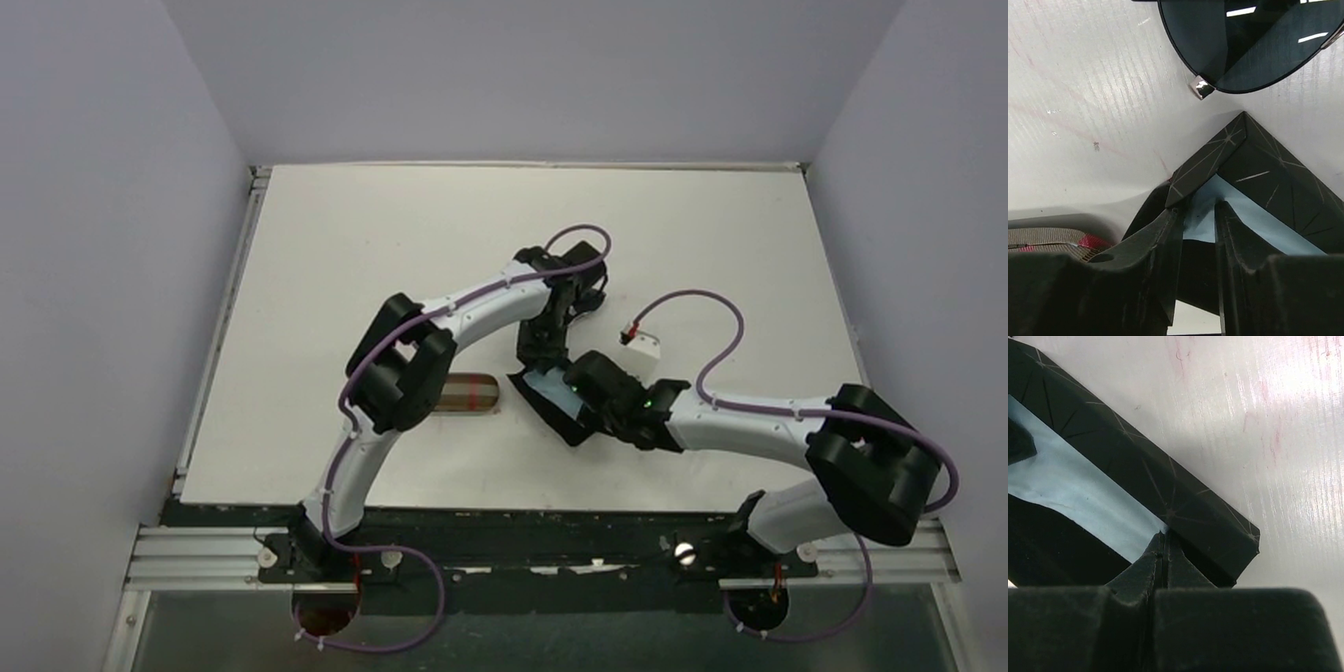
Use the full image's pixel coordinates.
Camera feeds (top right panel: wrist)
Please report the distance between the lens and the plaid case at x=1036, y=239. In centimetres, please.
Approximately 16.3 centimetres

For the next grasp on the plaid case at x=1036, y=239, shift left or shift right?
Left

